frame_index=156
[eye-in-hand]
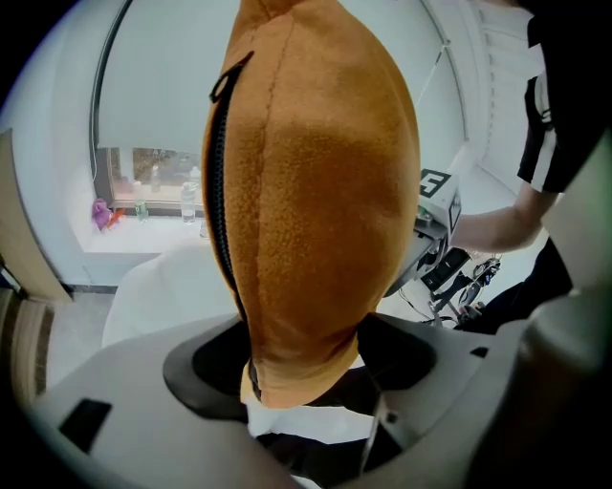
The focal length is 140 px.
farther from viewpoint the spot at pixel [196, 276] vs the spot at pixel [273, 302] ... The spot at pixel [196, 276].
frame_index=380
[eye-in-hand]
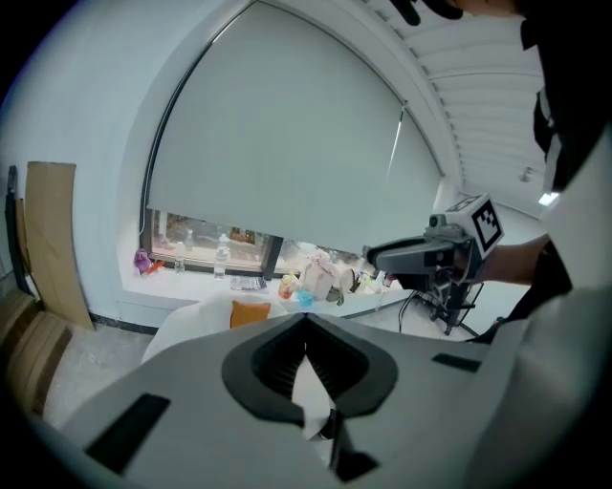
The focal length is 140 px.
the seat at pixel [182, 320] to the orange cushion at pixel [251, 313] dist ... 33 centimetres.
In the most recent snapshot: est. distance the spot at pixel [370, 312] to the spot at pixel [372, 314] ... 7 centimetres.
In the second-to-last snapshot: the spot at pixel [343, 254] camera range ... 7 centimetres.
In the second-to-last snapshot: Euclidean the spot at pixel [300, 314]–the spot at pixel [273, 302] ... 2 centimetres.
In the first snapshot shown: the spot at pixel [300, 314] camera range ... 8 centimetres.
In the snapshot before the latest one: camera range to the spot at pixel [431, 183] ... 15 centimetres.
